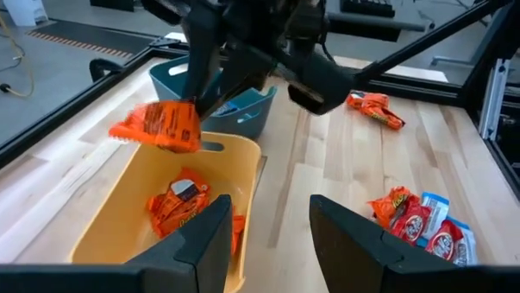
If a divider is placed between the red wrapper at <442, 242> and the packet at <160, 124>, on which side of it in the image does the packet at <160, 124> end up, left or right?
left
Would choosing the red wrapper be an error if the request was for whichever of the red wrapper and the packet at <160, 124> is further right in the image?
no
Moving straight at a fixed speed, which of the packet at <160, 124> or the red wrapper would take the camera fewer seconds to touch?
the packet
